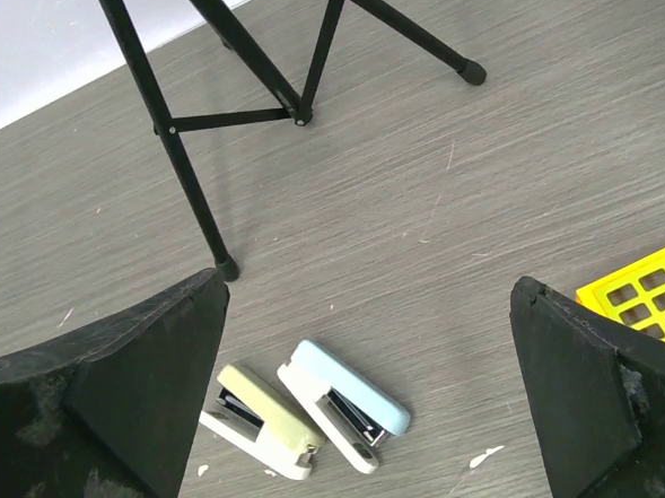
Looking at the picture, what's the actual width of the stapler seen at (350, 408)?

4.6 cm

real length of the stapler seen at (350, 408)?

9.2 cm

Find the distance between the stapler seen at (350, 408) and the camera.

35.3 cm

